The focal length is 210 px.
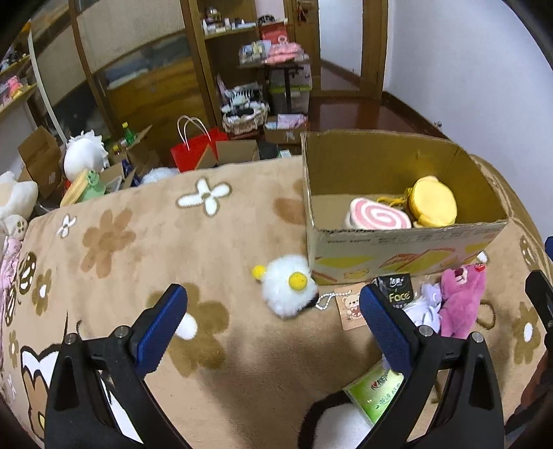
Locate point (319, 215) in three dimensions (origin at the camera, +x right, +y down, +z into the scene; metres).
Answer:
(0.063, -0.015, 0.290)

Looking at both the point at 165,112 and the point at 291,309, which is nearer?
the point at 291,309

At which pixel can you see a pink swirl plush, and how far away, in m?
[377, 216], 0.212 m

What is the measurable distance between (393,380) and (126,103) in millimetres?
1609

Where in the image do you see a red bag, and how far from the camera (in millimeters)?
(193, 151), 726 millimeters

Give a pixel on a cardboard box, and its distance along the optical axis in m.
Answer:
[408,238], 0.147 m

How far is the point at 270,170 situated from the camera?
1.179 feet

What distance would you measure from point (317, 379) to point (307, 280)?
109mm

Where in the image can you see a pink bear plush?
(461, 299)

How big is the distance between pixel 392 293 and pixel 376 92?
215.1cm

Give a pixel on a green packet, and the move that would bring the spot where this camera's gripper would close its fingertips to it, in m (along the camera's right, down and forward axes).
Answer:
[375, 389], offset (0.091, 0.112, 0.002)

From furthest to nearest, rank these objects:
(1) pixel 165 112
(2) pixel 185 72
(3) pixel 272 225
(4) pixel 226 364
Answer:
(1) pixel 165 112
(2) pixel 185 72
(3) pixel 272 225
(4) pixel 226 364

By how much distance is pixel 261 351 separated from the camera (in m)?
0.195

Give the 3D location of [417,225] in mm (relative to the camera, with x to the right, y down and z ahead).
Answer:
(189, 0, 235)

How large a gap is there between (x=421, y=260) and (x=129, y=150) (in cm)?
111.2

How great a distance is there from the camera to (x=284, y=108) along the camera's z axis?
121.3 centimetres

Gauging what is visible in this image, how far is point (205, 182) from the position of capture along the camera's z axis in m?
0.361

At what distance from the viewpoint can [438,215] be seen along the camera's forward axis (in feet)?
0.707

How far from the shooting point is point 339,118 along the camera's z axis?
139.9 centimetres

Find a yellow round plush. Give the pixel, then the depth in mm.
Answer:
(434, 202), 227 mm

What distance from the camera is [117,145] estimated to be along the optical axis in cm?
85.7

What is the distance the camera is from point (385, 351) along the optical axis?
0.237 feet

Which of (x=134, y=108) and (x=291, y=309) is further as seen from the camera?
(x=134, y=108)
